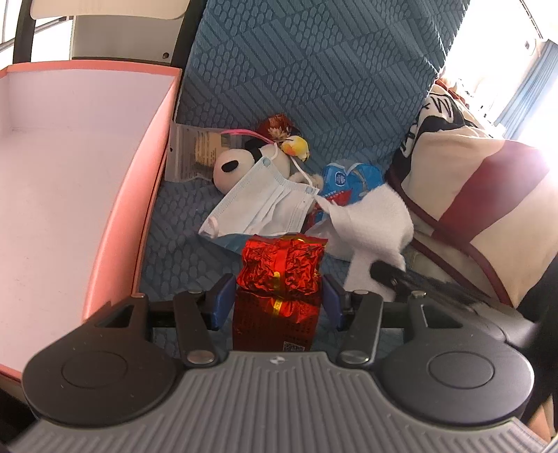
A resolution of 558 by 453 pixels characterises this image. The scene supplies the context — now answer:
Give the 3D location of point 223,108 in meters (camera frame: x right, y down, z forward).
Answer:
(-0.075, -0.152, 0.326)

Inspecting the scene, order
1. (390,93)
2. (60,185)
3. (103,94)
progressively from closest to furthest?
(60,185) → (103,94) → (390,93)

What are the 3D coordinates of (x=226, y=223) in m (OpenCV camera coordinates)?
(-0.057, 0.004, 0.281)

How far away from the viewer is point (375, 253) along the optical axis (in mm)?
240

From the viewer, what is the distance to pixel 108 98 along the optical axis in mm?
271

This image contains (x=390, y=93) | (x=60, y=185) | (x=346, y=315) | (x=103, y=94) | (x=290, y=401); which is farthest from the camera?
(x=390, y=93)

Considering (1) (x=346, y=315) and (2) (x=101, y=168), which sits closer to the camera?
(1) (x=346, y=315)

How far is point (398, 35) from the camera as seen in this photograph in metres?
0.27

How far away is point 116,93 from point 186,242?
0.751 feet

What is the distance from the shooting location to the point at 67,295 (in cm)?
16.4

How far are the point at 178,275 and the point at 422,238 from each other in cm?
34.8

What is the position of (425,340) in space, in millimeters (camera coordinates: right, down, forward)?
(43, 35, 61)

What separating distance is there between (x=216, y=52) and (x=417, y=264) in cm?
42.2

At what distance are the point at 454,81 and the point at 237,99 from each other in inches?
25.47

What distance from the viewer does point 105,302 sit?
101 mm

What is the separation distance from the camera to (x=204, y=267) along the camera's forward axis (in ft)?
0.82

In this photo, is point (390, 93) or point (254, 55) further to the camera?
point (390, 93)

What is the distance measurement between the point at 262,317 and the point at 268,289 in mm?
16

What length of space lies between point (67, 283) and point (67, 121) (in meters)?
0.26

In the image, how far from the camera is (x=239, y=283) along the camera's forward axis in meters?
0.14

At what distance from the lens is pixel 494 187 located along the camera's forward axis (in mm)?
258

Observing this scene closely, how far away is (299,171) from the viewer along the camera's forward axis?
1.192 ft

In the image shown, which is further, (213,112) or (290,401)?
(213,112)
